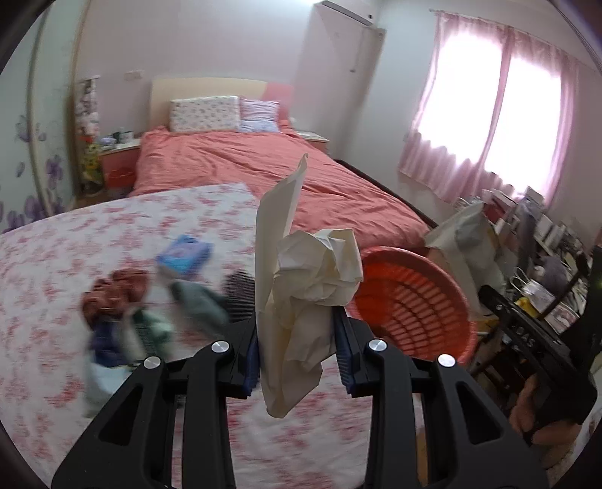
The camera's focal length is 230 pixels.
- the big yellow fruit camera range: Not in frame.
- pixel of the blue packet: 184,254
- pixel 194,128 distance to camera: 172.5 cm.
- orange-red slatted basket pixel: 418,301
